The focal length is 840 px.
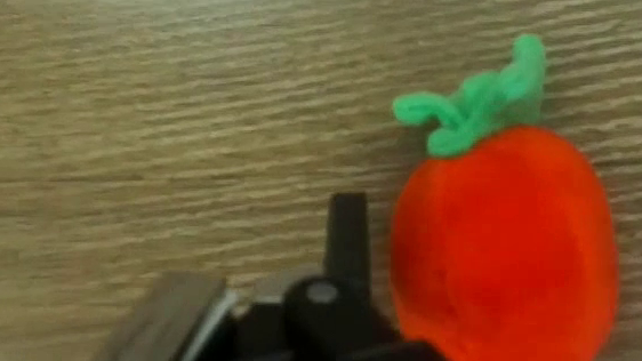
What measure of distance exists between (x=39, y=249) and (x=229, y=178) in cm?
4.9

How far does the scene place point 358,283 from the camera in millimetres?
127

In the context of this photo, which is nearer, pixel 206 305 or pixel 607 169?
pixel 206 305

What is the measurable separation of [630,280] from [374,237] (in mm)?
61

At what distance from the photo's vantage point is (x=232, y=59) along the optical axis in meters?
0.197

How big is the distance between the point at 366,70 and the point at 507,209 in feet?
0.173

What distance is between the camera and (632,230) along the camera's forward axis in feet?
0.631

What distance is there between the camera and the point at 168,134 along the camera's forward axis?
20.1 centimetres

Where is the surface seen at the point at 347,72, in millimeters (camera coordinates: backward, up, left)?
(-195, 25, -6)

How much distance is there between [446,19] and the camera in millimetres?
191

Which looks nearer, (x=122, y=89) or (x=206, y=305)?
(x=206, y=305)

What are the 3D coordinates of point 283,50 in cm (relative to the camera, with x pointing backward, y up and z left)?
(-19.6, 3.0, 0.9)

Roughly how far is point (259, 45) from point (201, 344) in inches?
3.93

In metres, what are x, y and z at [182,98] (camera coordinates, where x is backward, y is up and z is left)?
(-0.199, 0.019, 0.032)

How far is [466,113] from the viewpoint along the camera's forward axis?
0.178 meters

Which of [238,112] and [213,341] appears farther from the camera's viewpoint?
[238,112]

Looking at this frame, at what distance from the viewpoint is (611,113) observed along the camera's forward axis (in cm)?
19.0

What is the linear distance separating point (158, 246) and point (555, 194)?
0.096m

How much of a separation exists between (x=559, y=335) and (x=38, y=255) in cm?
12.4

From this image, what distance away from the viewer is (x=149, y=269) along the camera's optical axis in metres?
0.205

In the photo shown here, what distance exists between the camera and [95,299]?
0.207 metres
